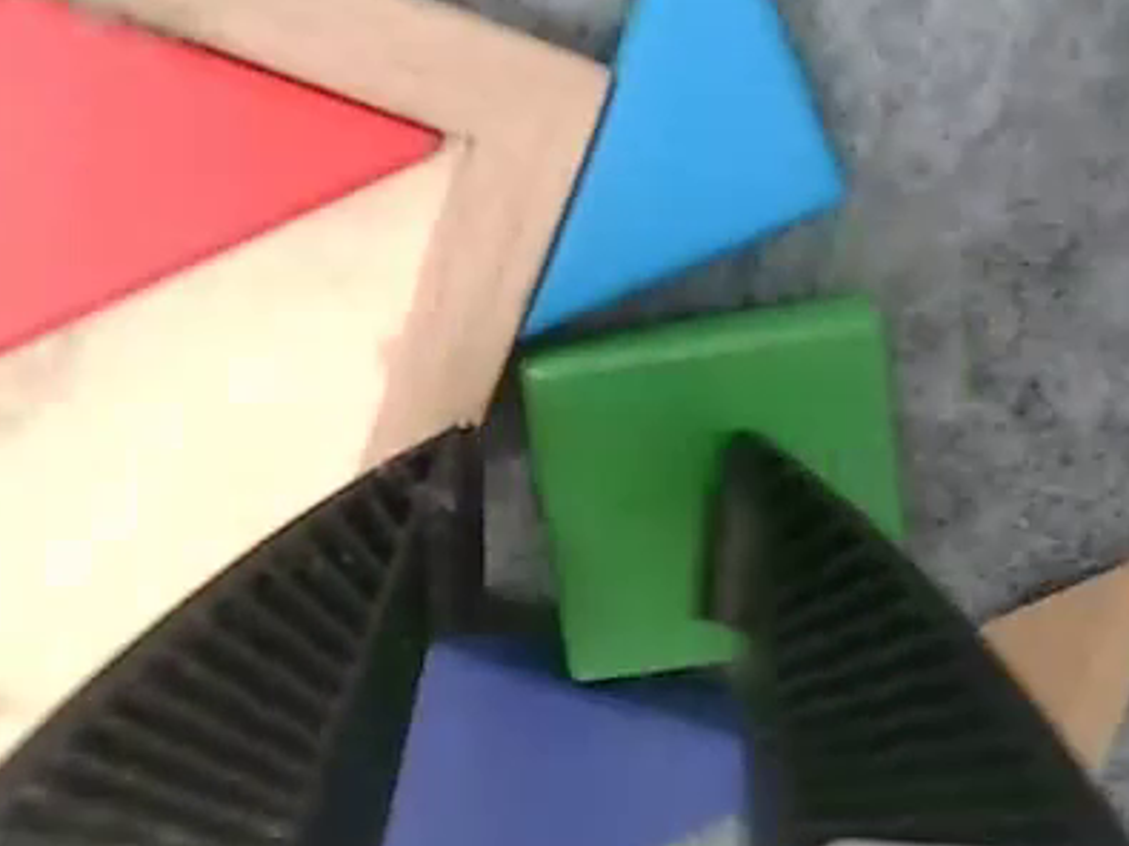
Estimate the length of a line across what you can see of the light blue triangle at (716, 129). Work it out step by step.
Real size ≈ 2.3 cm
Endpoints: (610, 94), (837, 170)
Size in the image = √((837 - 610)² + (170 - 94)²) = 239 px
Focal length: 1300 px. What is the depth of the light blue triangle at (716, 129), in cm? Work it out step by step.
Distance from the camera = focal length · real size / size in the image = 1300 · 2.3 / 239 = 12.5 cm
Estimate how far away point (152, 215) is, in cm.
11.9
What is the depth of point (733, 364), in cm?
12.9
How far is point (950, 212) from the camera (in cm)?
13.6
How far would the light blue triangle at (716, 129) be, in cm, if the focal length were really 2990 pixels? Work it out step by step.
Distance from the camera = focal length · real size / size in the image = 2990 · 2.3 / 239 = 28.8 cm
